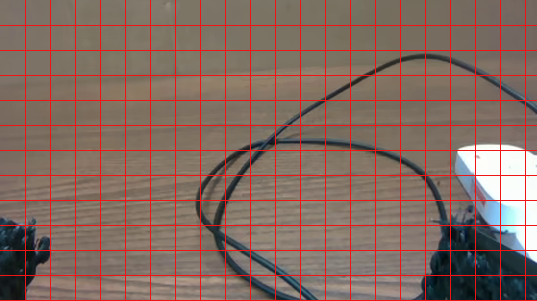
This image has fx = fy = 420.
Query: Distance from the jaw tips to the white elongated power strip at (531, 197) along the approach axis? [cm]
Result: 14.6 cm along the approach axis.
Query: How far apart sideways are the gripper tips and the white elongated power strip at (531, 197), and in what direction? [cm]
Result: From here, 19.1 cm right.
